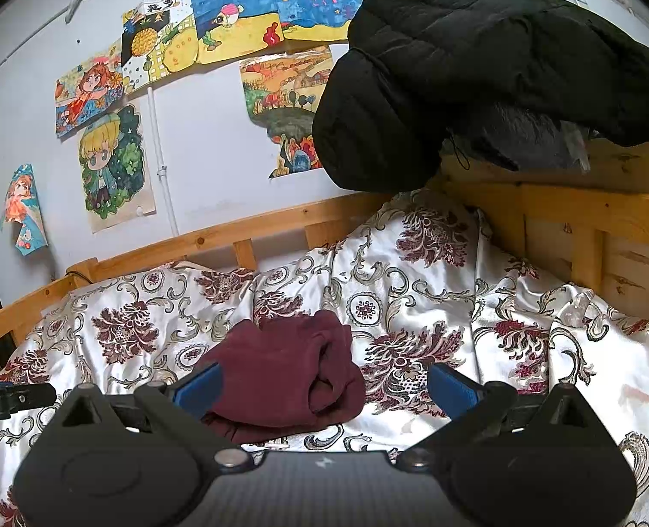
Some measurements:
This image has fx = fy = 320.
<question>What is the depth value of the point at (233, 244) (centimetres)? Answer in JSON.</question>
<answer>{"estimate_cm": 80.9}</answer>
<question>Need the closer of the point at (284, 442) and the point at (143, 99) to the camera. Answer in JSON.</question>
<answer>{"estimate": "point at (284, 442)"}</answer>
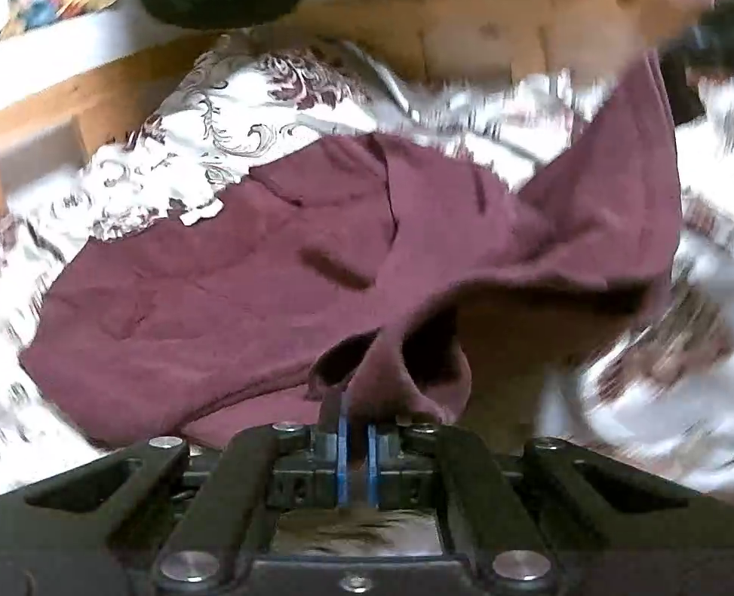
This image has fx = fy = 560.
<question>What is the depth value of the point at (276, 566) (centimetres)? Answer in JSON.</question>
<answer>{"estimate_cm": 6.2}</answer>
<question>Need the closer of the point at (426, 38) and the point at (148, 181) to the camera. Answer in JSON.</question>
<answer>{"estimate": "point at (148, 181)"}</answer>
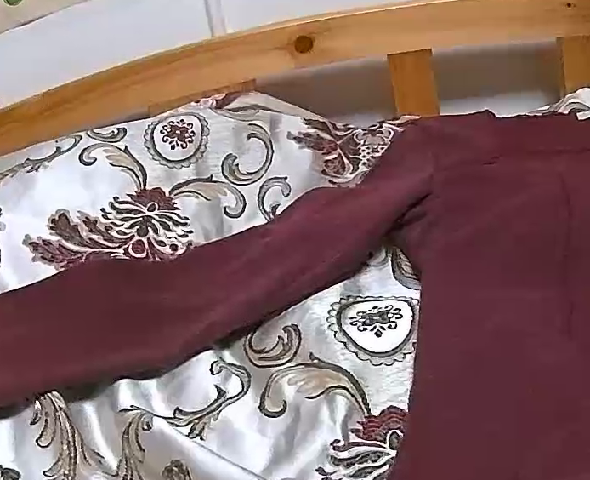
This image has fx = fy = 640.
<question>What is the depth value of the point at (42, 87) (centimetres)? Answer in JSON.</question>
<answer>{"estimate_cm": 73.9}</answer>
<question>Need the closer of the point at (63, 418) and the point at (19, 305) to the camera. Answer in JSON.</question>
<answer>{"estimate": "point at (63, 418)"}</answer>
